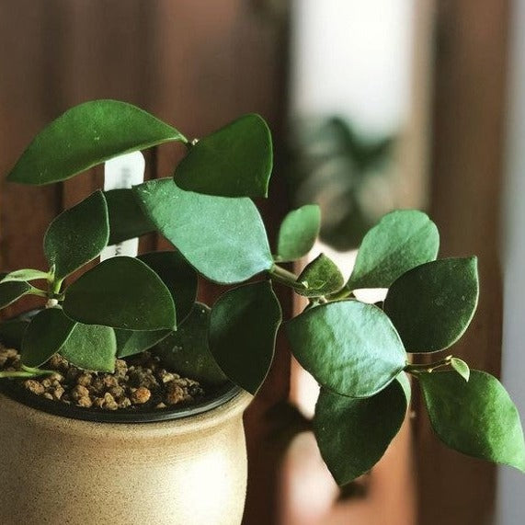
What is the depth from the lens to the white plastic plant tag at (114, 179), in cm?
67.0
